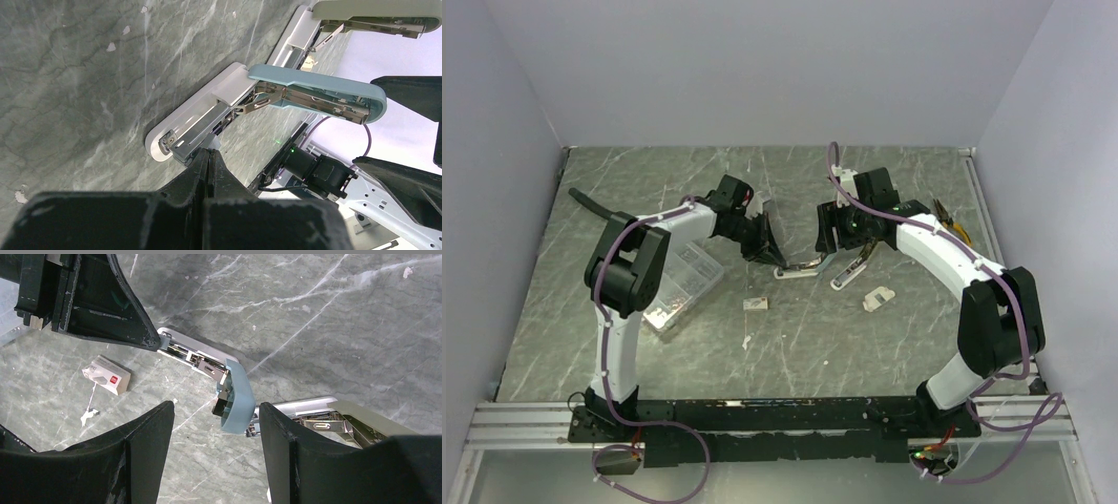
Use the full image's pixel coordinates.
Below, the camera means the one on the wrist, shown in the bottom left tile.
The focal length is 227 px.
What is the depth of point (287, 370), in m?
0.239
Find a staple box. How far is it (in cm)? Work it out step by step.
Position in the image: (107, 375)
Edge pixels: (89, 364), (127, 386)
Size in the image = √((127 − 89)² + (386 − 364)²) = 44 px
Physical size ≈ 5.5 cm
Depth = focal length × physical size / size in the image = 227 × 5.5 / 44 = 28.4 cm
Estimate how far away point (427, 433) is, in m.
0.215
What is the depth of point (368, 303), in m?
0.207
